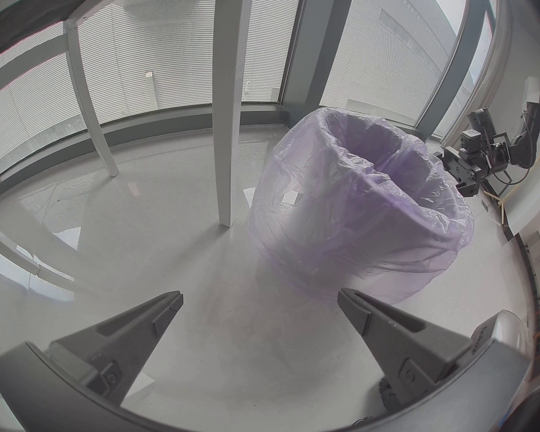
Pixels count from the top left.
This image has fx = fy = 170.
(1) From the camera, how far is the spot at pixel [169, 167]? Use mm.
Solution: 408
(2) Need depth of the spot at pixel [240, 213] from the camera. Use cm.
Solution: 36.9
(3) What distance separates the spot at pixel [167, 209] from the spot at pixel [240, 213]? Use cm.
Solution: 16.5
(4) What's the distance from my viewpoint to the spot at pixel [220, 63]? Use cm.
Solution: 11.8
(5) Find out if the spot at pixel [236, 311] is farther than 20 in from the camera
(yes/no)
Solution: No.
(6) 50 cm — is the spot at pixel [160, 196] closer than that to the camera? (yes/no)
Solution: Yes.
